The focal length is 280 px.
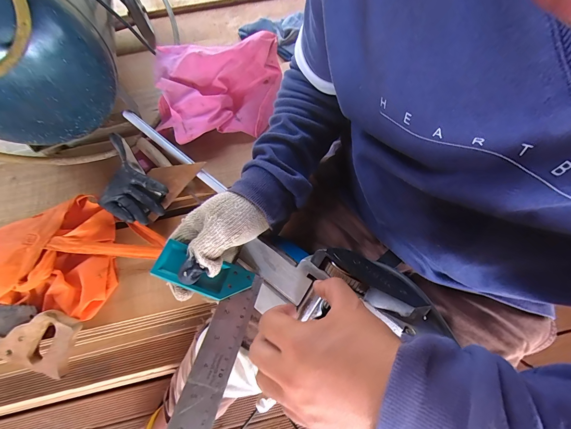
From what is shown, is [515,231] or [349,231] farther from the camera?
[349,231]

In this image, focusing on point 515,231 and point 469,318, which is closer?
point 515,231

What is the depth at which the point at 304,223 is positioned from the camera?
1.279 ft

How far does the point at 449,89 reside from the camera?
204 millimetres

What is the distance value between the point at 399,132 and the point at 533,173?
0.107 m

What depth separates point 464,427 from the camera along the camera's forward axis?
0.152m

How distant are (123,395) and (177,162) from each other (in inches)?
24.06

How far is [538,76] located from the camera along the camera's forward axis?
15.8cm

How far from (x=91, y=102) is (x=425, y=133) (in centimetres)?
58.9

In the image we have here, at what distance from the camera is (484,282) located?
0.969ft

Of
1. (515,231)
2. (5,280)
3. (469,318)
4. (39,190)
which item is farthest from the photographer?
(39,190)

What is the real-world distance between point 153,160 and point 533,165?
63.7cm

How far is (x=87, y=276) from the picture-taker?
50.3cm

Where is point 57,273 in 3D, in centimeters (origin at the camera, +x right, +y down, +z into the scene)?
(-40.7, 10.6, 50.6)

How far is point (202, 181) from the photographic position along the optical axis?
603 mm

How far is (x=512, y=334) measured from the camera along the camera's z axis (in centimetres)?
33.2

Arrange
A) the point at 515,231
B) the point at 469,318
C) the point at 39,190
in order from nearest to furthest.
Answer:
the point at 515,231 < the point at 469,318 < the point at 39,190

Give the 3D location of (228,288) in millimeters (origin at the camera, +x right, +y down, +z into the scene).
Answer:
(-60, 78, 296)

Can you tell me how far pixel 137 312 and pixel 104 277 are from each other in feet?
0.289

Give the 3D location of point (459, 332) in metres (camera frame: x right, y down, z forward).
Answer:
(0.200, 0.136, 0.326)

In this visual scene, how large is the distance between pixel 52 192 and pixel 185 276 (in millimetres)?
555

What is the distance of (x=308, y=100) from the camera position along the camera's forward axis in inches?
14.30

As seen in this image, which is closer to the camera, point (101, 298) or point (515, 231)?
point (515, 231)
